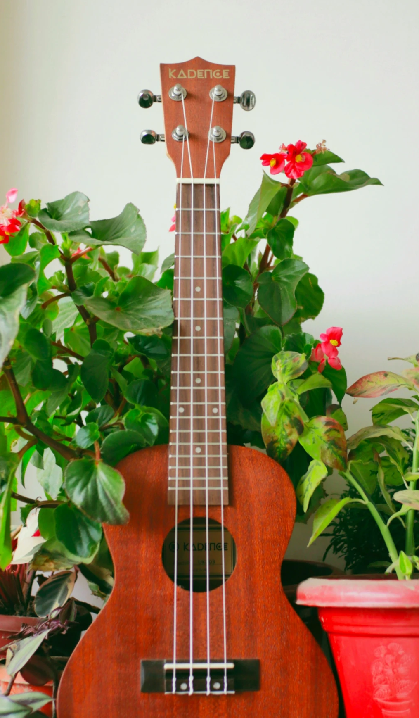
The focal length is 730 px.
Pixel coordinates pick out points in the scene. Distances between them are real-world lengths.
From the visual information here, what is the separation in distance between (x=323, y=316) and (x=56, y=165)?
55 cm

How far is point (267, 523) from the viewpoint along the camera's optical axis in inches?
31.2

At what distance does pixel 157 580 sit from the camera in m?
0.77

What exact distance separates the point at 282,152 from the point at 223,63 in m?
0.52

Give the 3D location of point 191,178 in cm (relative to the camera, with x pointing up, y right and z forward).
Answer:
(22, -2, 89)

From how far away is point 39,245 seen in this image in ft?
2.92

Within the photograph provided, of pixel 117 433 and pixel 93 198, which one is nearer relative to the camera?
pixel 117 433

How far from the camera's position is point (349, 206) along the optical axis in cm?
130

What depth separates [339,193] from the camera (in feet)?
4.28

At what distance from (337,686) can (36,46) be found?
3.83ft

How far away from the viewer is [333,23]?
1.32m

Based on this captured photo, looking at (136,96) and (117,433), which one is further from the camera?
(136,96)

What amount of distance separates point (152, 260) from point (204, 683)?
59 cm

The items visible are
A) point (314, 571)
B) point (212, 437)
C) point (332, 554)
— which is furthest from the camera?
point (332, 554)

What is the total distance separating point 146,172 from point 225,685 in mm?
886

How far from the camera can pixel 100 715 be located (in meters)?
0.74

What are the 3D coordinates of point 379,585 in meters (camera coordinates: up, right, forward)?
(-0.22, 0.16, 0.70)

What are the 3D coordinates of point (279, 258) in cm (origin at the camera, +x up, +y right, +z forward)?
(13, 9, 95)

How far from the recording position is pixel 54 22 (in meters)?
1.34

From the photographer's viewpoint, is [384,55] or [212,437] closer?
[212,437]

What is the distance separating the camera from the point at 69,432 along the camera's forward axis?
1030 millimetres

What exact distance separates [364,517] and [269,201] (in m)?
0.46

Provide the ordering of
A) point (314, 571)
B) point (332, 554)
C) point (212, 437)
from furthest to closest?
point (332, 554) → point (314, 571) → point (212, 437)
